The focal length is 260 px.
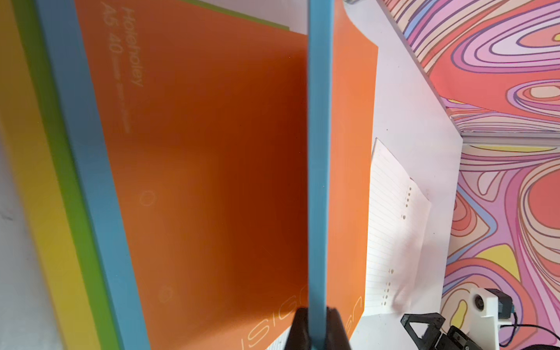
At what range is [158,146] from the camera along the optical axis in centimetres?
12.7

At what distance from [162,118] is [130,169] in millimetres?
25

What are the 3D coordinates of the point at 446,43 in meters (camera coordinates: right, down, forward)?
(0.275, -0.204, 0.401)

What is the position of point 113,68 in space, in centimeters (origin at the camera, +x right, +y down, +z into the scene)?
(-6.4, -3.9, 11.2)

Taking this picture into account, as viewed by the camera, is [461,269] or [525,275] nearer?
[525,275]

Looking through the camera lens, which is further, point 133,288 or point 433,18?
point 433,18

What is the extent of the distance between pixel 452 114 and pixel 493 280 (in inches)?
18.45

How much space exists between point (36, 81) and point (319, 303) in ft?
0.38

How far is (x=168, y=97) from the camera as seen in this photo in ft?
0.42

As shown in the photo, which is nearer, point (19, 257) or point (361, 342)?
point (19, 257)

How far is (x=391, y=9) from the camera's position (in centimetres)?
35.7

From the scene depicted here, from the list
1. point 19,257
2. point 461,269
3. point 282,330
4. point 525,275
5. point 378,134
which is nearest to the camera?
point 19,257

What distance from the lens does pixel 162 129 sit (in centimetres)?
12.7

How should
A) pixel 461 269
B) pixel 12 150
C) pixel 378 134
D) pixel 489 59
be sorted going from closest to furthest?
pixel 12 150, pixel 378 134, pixel 489 59, pixel 461 269

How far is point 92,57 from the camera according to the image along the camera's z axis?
107mm

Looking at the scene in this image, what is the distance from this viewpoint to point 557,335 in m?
0.57

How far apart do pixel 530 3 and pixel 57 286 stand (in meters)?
0.50

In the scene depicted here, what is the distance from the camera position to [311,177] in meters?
0.07

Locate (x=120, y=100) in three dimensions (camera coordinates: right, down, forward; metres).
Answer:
(-0.063, -0.028, 0.115)

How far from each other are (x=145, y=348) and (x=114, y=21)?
13.4cm

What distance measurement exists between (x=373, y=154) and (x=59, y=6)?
0.984 feet

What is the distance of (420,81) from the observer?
42.6cm

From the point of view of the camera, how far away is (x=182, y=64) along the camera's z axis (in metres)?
0.13
